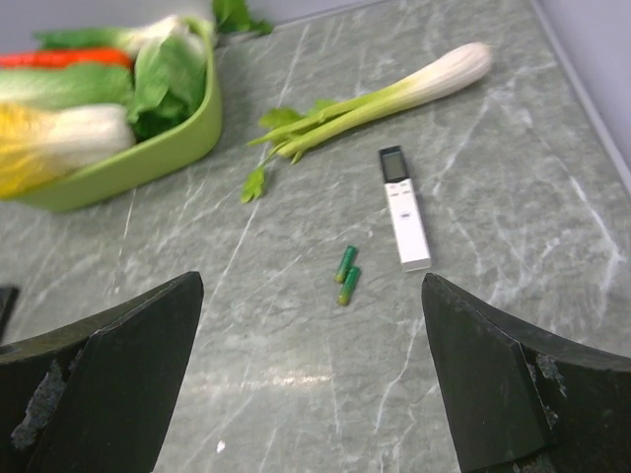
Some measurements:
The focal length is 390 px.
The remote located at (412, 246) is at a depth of 39 centimeters.
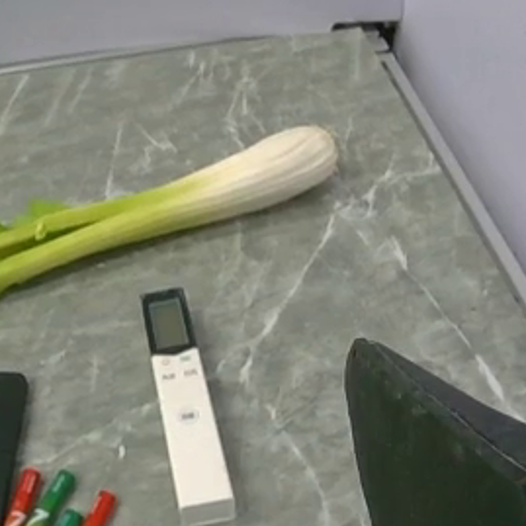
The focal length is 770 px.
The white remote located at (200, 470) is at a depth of 40 centimeters.
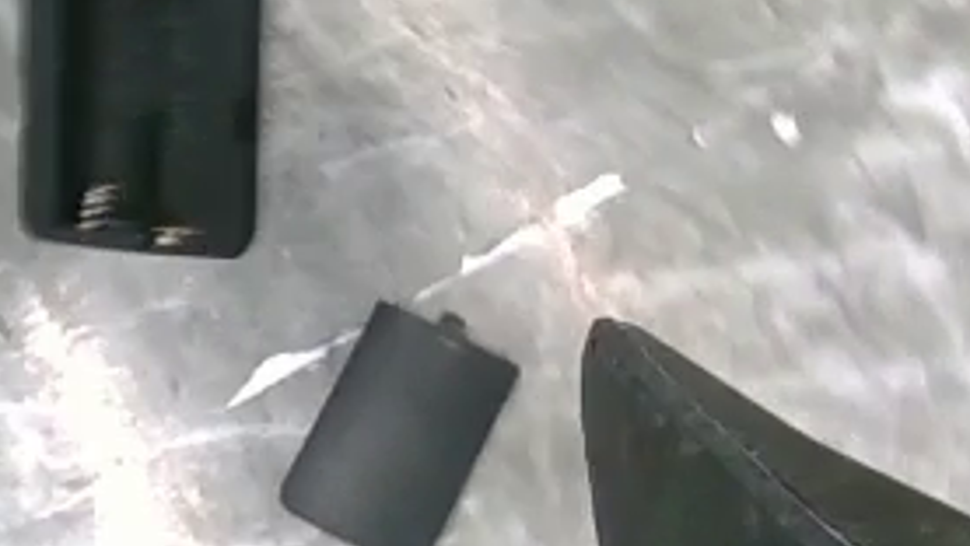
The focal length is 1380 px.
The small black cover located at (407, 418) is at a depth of 33 centimeters.
